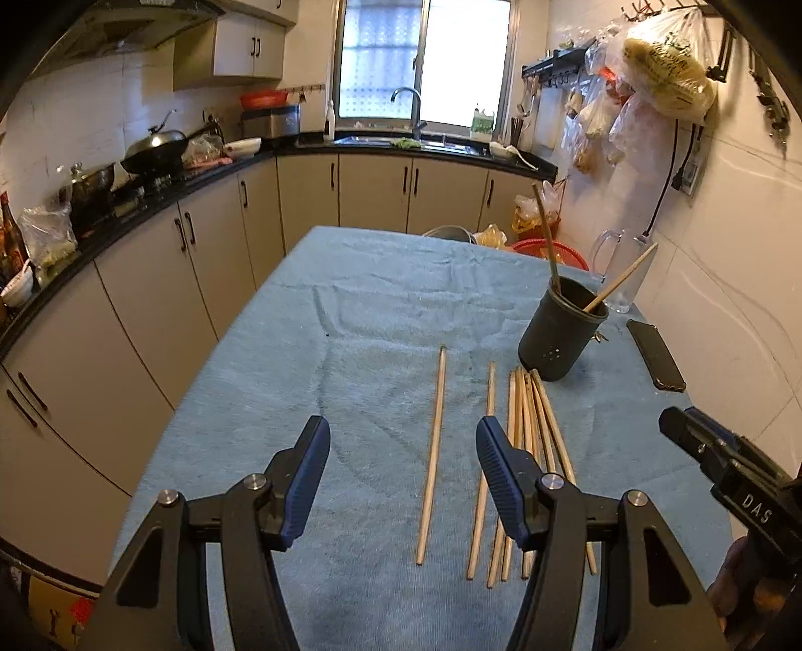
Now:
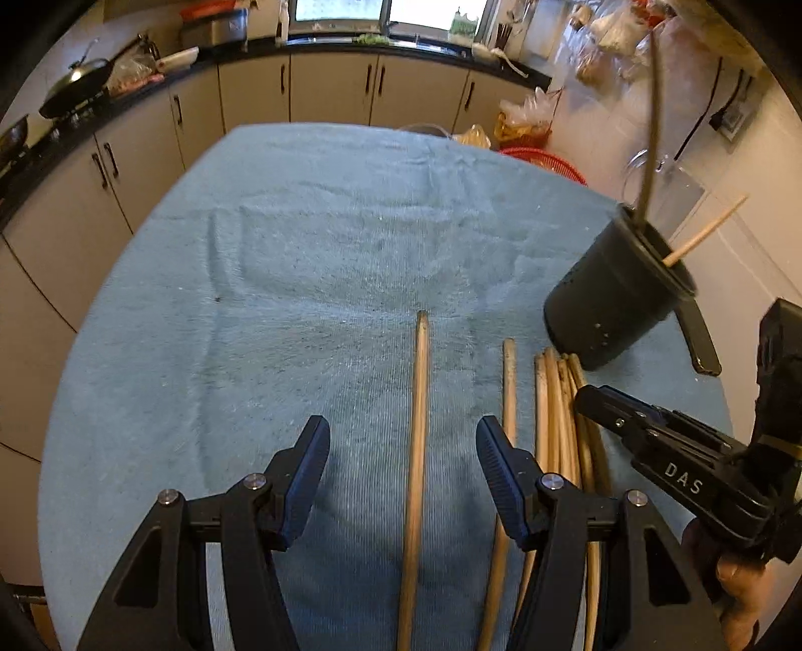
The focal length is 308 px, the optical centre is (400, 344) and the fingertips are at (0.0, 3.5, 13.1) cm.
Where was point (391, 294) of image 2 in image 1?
[426, 338]
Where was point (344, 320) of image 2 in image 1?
[400, 349]
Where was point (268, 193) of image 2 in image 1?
[349, 278]
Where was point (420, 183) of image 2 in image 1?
[444, 276]
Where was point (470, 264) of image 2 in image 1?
[473, 324]
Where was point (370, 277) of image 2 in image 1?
[414, 329]
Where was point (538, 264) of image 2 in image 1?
[520, 323]
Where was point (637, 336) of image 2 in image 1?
[575, 357]
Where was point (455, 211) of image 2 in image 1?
[466, 294]
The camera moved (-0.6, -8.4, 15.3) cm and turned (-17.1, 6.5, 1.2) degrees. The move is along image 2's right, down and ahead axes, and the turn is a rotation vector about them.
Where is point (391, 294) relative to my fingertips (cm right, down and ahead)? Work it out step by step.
Match in image 1: (426, 338)
Lens distortion: small
Corrected for the turn = (426, 338) rotated by (17.1, -6.5, -1.2) degrees = (390, 243)
Shift in y = 243 - 294 = -51 px
Pixels from centre = 243 - 344 = -101 px
Depth = (focal length * move down - pixels from centre * move ahead) / shift = (308 * (-8.4) - (-101) * 15.3) / (-51) = (-2587.2 - (-1545.3)) / (-51) = -1041.9 / (-51) = 20.4 cm
Right of the camera = (x - centre x) * depth / focal length = (391 - 400) * 20.4 / 308 = -0.6 cm
Down from the camera = (y - centre y) * depth / focal length = (294 - 344) * 20.4 / 308 = -3.3 cm
Offset = (right, down, depth) - fingertips = (-0.6, -3.3, 20.4) - (0.0, 3.5, 13.1) = (-0.6, -6.8, 7.3) cm
Between the fingers? no
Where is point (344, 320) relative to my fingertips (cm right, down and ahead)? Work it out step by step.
Match in image 1: (400, 349)
Lens distortion: small
Corrected for the turn = (400, 349) rotated by (17.1, -6.5, -1.2) degrees = (363, 255)
Shift in y = 255 - 320 = -65 px
Pixels from centre = 255 - 344 = -89 px
Depth = (focal length * move down - pixels from centre * move ahead) / shift = (308 * (-8.4) - (-89) * 15.3) / (-65) = (-2587.2 - (-1361.7)) / (-65) = -1225.5 / (-65) = 18.9 cm
Right of the camera = (x - centre x) * depth / focal length = (344 - 400) * 18.9 / 308 = -3.4 cm
Down from the camera = (y - centre y) * depth / focal length = (320 - 344) * 18.9 / 308 = -1.5 cm
Offset = (right, down, depth) - fingertips = (-3.4, -1.5, 18.9) - (0.0, 3.5, 13.1) = (-3.4, -5.0, 5.8) cm
Between the fingers? no
